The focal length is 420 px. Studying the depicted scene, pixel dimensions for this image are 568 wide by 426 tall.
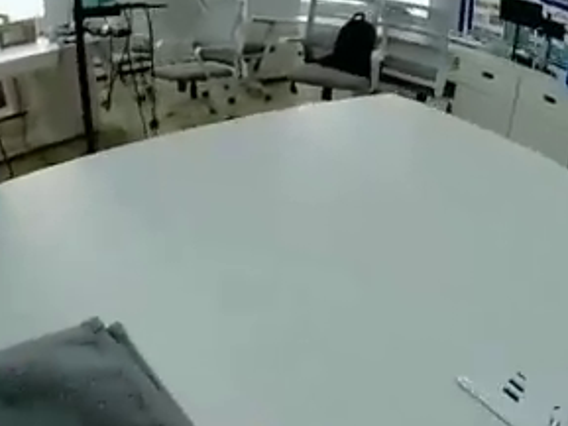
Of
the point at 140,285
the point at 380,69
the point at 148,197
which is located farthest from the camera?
the point at 380,69

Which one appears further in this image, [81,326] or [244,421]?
[81,326]

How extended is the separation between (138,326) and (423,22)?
273.2 cm

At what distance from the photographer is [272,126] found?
1.925ft

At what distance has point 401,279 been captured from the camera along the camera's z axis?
30.5cm

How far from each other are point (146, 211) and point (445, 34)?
99.09 inches

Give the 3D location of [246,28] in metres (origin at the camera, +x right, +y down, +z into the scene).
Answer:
(-0.241, -1.591, 3.317)

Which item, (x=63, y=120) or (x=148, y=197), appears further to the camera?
(x=63, y=120)

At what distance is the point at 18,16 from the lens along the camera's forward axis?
10.566ft

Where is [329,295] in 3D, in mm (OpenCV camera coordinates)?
(32, 55, 281)

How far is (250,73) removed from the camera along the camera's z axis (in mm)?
3420

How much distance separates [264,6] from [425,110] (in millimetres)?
3587

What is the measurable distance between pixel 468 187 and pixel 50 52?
5.903ft

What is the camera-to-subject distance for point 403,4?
8.039ft

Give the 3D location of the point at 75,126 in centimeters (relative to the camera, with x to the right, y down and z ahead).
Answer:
(-139.8, -63.9, 256.7)

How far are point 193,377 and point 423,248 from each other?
227 mm

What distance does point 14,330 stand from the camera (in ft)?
0.702

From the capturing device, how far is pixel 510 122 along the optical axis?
2.140m

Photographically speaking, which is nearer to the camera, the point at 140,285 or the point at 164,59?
the point at 140,285

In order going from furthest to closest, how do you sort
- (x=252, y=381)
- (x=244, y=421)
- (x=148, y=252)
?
1. (x=148, y=252)
2. (x=252, y=381)
3. (x=244, y=421)

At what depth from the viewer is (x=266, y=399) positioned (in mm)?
202

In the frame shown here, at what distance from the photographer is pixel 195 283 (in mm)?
277

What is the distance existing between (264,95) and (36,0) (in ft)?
8.312
